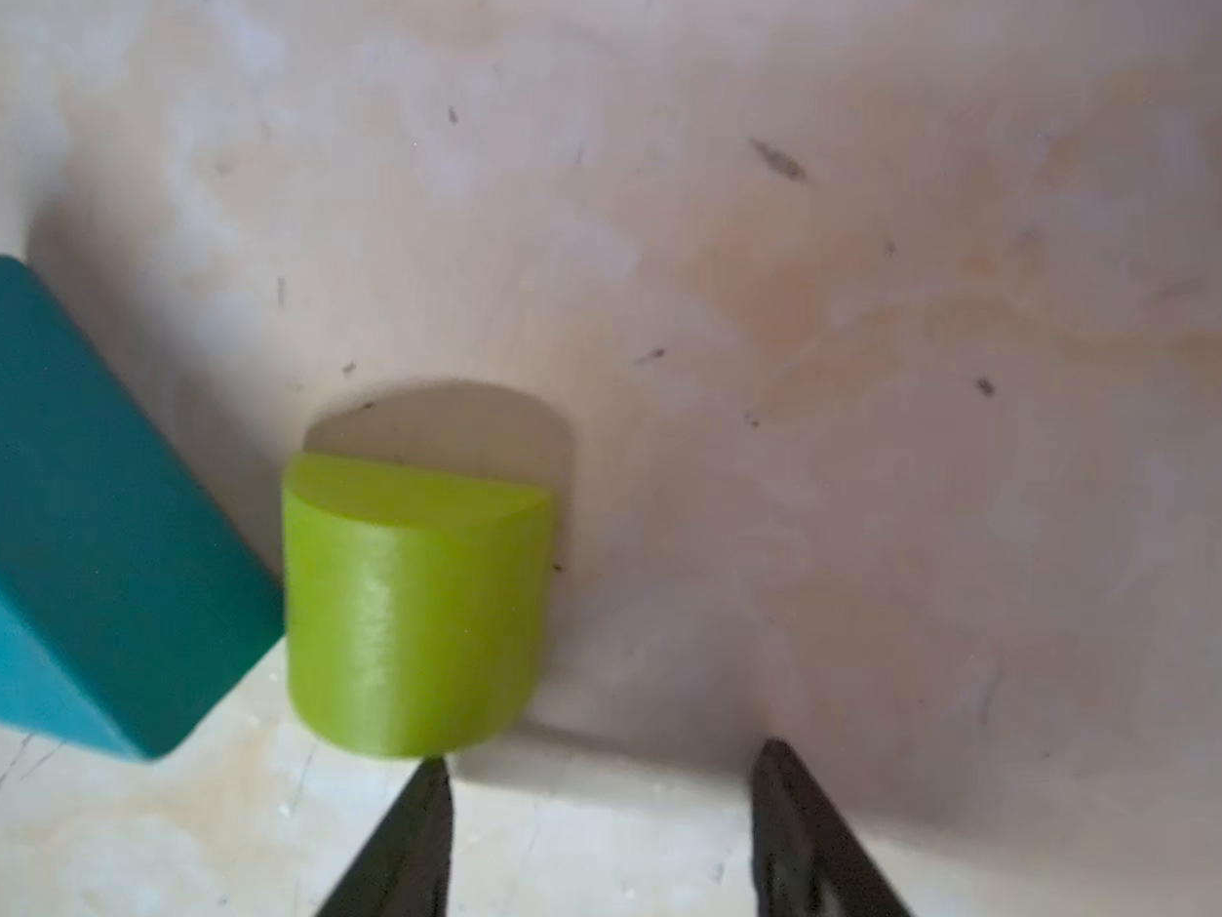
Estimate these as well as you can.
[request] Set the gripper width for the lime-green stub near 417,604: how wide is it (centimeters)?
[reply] 3.3 cm.
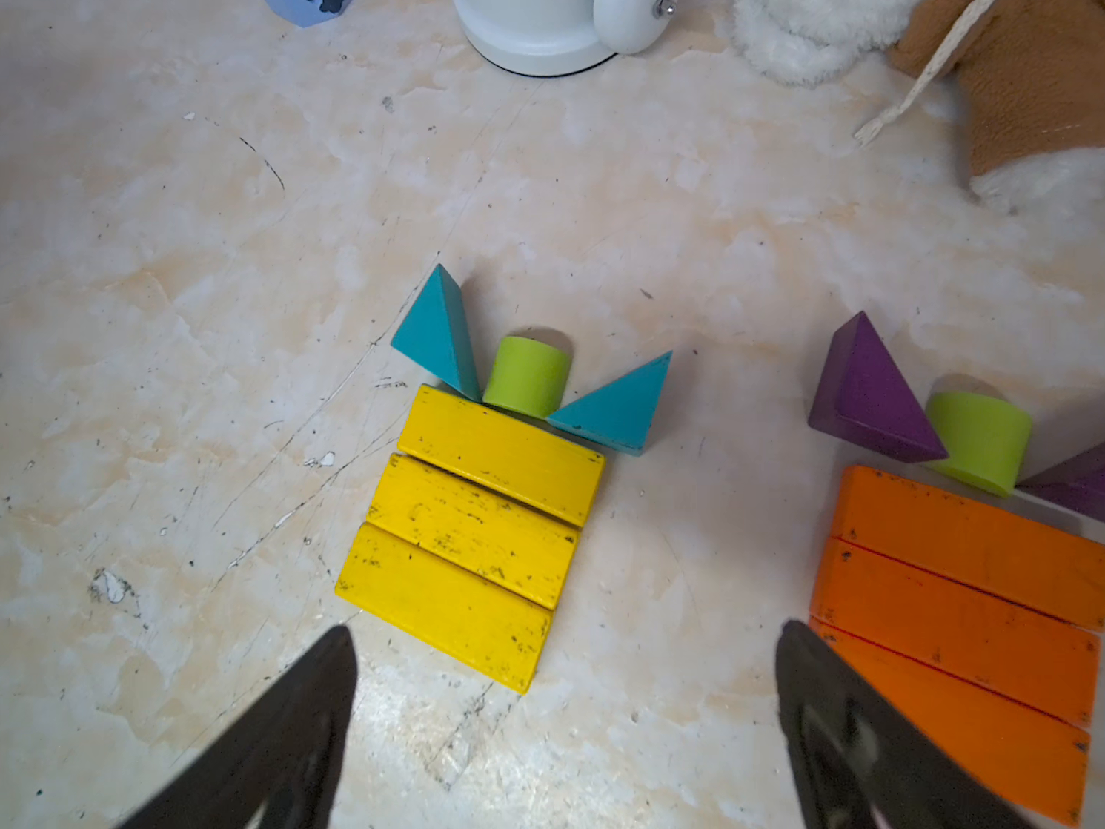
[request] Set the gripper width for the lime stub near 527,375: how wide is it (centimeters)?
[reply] 3.4 cm.
